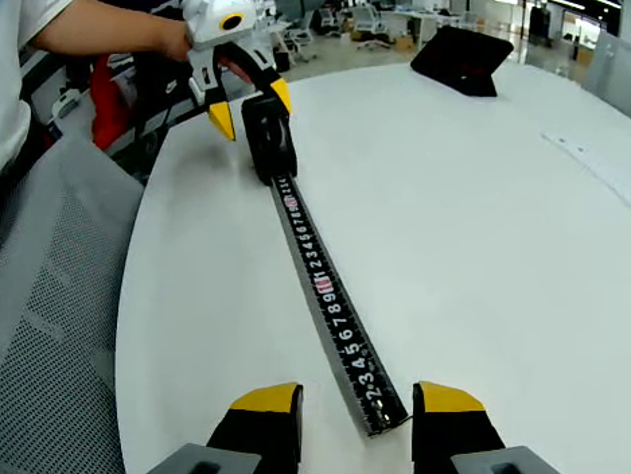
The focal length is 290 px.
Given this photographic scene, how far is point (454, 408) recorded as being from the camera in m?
0.072

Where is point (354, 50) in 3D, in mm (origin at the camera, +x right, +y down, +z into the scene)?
(491, -2856, 3652)

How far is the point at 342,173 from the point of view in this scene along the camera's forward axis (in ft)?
0.969

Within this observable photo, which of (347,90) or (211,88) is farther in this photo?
(347,90)

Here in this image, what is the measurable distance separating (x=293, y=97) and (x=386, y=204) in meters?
0.356

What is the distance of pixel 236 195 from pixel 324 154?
114 millimetres

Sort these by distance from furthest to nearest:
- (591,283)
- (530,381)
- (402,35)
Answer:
(402,35) > (591,283) > (530,381)

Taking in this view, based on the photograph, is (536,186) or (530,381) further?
(536,186)

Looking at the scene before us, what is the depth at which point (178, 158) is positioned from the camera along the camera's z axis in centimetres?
41.6

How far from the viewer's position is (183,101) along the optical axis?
36.60 inches

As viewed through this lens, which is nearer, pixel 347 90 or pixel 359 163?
pixel 359 163

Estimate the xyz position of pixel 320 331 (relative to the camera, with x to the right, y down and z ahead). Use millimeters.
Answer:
(2, 62, 180)

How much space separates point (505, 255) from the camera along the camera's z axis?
0.191 metres

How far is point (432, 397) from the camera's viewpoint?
8.1 centimetres

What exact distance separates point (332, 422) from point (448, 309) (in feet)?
0.347

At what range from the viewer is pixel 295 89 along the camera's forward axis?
532mm

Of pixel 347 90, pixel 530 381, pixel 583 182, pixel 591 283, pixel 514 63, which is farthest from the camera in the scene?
pixel 514 63

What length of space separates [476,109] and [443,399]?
45.2cm

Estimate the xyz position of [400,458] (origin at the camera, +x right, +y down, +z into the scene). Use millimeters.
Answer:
(41, 122, 116)

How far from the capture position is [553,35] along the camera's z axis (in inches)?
112.35

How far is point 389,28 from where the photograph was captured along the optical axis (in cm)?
365.2

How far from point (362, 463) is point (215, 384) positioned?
10.6cm

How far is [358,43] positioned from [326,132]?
4.758 meters
